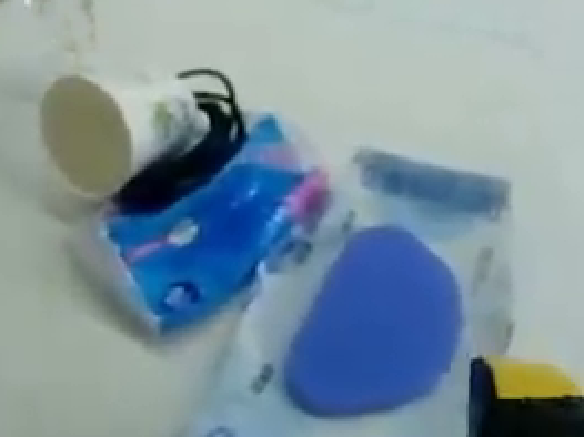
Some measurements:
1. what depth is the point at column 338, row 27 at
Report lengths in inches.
18.2
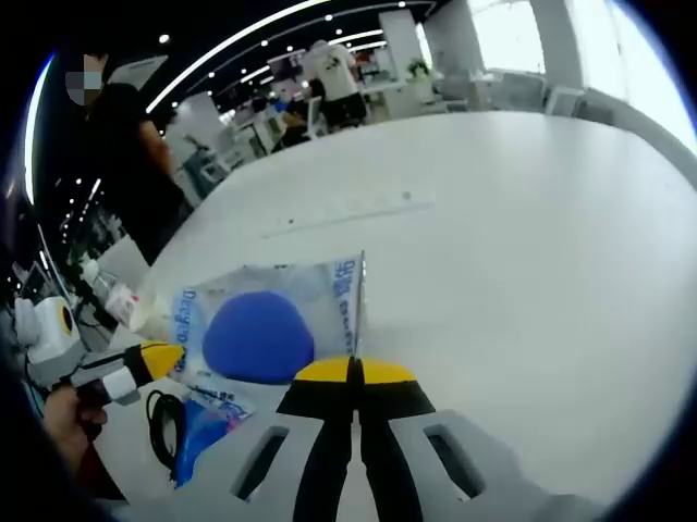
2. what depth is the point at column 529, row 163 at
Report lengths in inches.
12.9
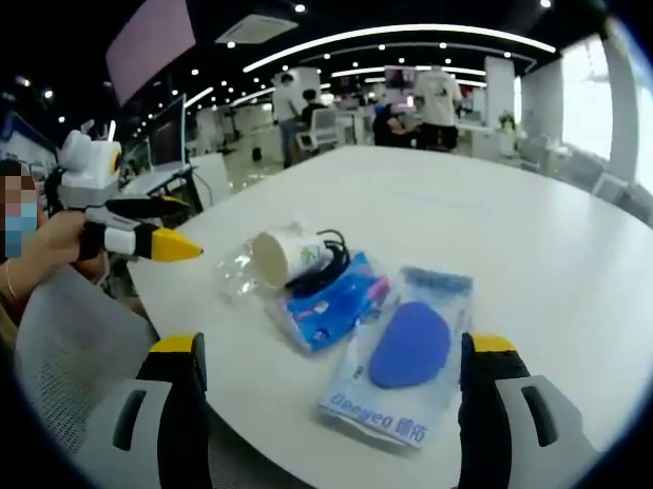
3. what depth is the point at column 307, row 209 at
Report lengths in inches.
20.5
